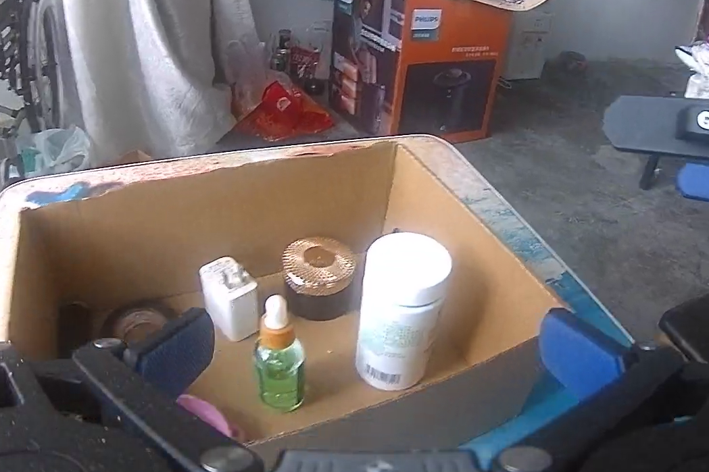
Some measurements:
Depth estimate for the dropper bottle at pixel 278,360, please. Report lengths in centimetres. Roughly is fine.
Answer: About 30 centimetres.
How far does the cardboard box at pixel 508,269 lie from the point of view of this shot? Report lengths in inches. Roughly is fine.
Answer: 13 inches.
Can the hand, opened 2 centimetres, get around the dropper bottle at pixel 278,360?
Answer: No
